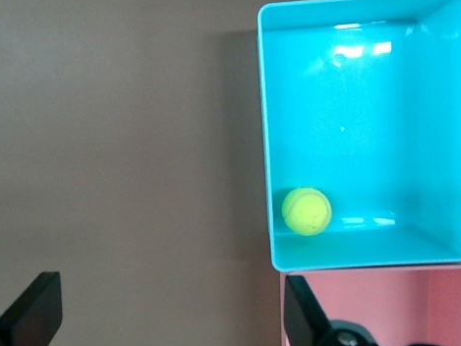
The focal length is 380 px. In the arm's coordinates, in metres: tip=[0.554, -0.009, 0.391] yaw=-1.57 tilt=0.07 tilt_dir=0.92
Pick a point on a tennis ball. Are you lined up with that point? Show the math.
Tennis ball: pixel (307, 209)
Going straight down, the gripper lands at: (206, 166)
Error right in the image ≈ 0.131 m
Error up in the image ≈ -0.050 m
Image right, in the arm's axes = (cos(yaw), sin(yaw)) = (cos(-1.57), sin(-1.57)) = (0.001, -1.000)
Image up, in the arm's axes = (-sin(yaw), cos(yaw)) = (1.000, 0.001)
Move = error right × image right + error up × image up = 0.131 × (0.001, -1.000) + (-0.050) × (1.000, 0.001) = (-0.050, -0.131) m
Goal = tip + move = (0.554, -0.009) + (-0.050, -0.131) = (0.504, -0.140) m
Distance to move = √((-0.050)² + (-0.131)²) = 0.140 m
Lined up (within 0.02 m)? 0.140 ≥ 0.02, so no
